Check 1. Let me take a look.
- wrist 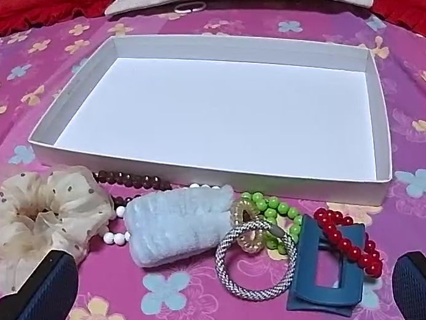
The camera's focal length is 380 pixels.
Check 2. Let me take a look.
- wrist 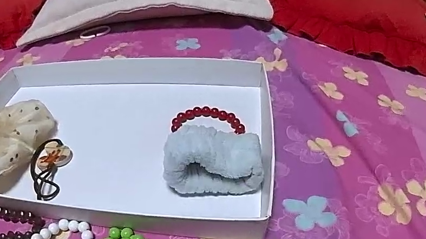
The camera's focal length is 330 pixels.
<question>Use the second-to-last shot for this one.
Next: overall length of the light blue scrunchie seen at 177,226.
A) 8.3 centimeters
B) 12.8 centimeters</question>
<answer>A) 8.3 centimeters</answer>
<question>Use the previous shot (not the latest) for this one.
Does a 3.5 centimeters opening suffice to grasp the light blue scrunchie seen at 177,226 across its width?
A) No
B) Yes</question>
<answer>A) No</answer>
